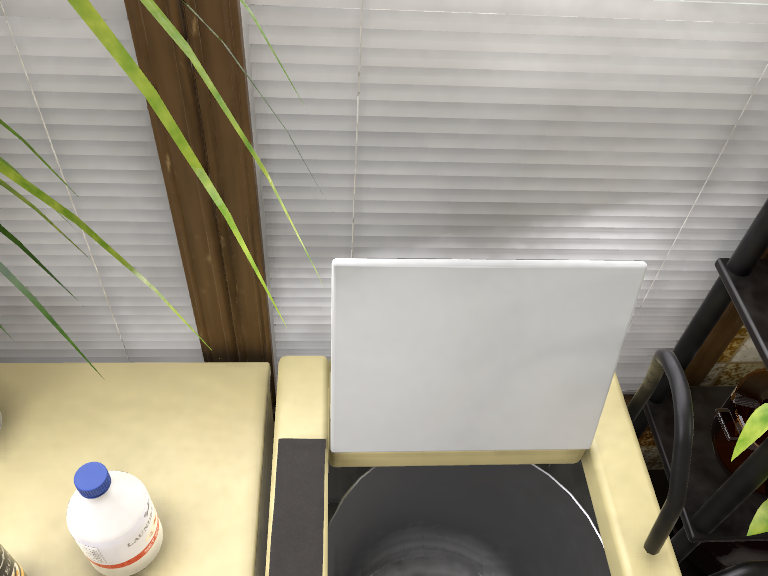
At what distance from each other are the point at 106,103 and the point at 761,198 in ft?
3.048

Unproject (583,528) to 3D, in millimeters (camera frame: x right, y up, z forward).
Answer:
(310, -373, 1076)

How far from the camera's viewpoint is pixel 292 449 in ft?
3.353

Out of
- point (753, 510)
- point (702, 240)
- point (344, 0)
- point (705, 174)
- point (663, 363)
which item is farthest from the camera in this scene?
point (753, 510)

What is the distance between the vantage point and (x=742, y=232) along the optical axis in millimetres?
1088

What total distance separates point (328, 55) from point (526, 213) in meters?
0.378

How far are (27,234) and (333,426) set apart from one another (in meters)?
0.531

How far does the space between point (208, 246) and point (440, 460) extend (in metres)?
0.477

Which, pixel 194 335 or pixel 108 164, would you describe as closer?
pixel 108 164

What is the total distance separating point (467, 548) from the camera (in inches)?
54.99

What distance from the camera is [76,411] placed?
1.100 m

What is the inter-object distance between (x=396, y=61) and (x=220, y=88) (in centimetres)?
21.2

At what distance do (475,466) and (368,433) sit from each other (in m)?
0.270

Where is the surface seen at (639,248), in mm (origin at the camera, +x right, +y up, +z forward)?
(402, 62, 1091)

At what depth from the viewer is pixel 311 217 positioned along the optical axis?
1016 millimetres

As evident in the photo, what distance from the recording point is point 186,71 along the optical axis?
799mm

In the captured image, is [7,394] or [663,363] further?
[7,394]

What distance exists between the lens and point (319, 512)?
0.960 metres

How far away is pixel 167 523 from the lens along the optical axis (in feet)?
3.249

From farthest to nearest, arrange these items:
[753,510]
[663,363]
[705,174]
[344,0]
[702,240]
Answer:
[753,510]
[702,240]
[705,174]
[663,363]
[344,0]

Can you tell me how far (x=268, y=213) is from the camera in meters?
1.013

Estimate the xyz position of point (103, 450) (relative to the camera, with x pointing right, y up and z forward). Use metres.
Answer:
(-0.428, -0.248, 1.059)

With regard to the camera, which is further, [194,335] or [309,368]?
[194,335]
